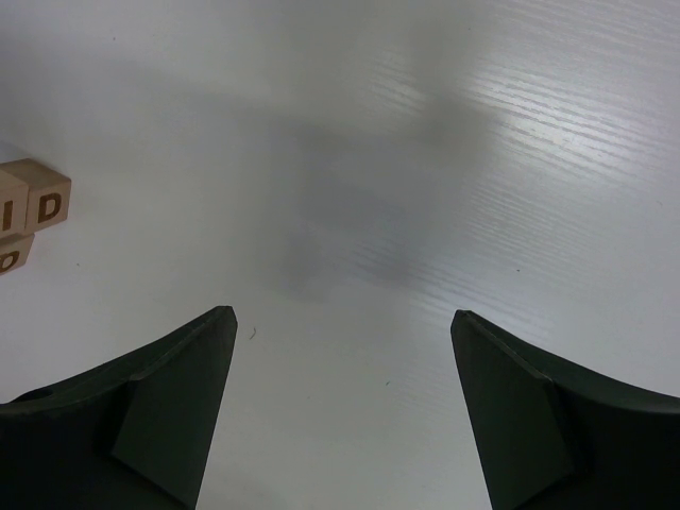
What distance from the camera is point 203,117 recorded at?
21.8 centimetres

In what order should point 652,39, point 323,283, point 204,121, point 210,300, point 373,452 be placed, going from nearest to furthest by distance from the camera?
point 652,39 < point 204,121 < point 323,283 < point 210,300 < point 373,452

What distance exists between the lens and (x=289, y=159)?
0.218 m

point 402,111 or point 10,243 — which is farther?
point 10,243

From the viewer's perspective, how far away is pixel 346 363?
0.860ft

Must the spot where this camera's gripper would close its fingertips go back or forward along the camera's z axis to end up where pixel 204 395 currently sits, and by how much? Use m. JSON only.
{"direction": "back", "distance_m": 0.030}

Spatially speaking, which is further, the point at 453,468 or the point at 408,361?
the point at 453,468

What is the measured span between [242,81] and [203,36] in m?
0.028

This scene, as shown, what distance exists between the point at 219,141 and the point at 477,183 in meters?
0.135

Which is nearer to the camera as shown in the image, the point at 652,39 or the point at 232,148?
the point at 652,39

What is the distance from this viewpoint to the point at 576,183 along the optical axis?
19.5cm

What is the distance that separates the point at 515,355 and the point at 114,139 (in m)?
0.237

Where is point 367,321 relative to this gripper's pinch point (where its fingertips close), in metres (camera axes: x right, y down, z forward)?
(0.014, 0.015, 0.098)

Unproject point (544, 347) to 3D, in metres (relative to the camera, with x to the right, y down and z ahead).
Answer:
(0.109, 0.049, 0.231)

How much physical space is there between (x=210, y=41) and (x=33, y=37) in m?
0.102

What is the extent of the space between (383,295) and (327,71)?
0.121 meters

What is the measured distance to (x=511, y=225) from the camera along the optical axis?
20.8 cm

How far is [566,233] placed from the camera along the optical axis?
0.670ft

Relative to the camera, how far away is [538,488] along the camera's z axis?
8.3 cm

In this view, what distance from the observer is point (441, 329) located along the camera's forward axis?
23.9 centimetres

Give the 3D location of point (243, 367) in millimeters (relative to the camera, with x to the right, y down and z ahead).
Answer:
(-70, 72, 281)

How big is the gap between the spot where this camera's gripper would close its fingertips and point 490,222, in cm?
10.4

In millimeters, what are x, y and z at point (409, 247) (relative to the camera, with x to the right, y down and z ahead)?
(33, -7, 223)

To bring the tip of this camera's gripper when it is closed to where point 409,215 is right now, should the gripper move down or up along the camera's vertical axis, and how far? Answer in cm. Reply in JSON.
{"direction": "up", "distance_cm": 4.5}

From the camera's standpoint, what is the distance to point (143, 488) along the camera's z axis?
8.4 centimetres

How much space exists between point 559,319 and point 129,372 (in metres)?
0.209

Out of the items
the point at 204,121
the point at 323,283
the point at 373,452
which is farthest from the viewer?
the point at 373,452
